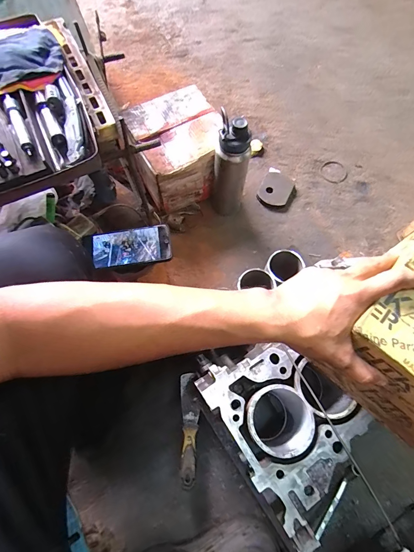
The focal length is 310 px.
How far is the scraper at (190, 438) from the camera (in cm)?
59.5
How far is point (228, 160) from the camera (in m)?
0.70
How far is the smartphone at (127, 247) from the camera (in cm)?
57.8
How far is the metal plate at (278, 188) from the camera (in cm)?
87.1
